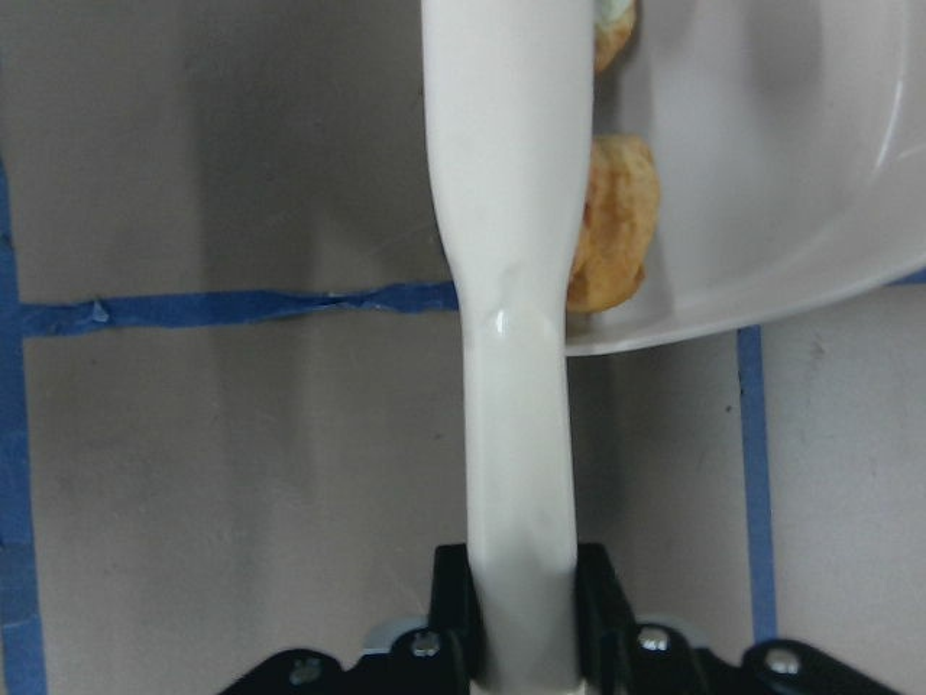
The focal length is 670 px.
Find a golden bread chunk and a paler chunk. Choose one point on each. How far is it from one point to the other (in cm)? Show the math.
Golden bread chunk: pixel (611, 219), depth ~ 20.1 cm
Paler chunk: pixel (618, 26), depth ~ 20.8 cm
Gap in the image plane ~ 6.1 cm
Depth gap = 20.8 - 20.1 = 0.7 cm
Distance = sqrt(gap in the image plane**2 + depth gap**2) = sqrt(6.1**2 + 0.7**2) = 6.1 cm
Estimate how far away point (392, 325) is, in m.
0.212
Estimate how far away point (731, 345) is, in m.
0.240
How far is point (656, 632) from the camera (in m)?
0.115
